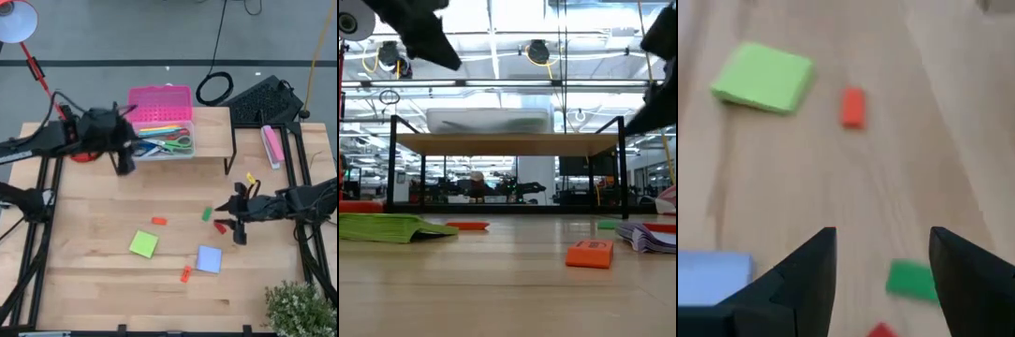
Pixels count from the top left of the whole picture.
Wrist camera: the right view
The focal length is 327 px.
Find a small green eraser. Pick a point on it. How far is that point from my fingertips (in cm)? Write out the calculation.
Where the fingertips would meet: pixel (881, 238), depth ≈ 10.9 cm
Small green eraser: pixel (911, 279), depth ≈ 20.8 cm
Ahead = object depth - fingertip depth = 20.8 - 10.9 = 9.9 cm
Right of the fingertips ≈ 2.9 cm
Down from the fingertips ≈ 4.3 cm
Distance = √(ahead² + right² + down²) = √(9.9² + 2.9² + 4.3²) = 11.2 cm
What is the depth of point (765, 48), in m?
0.328
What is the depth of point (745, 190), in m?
0.253
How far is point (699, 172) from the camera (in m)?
0.264
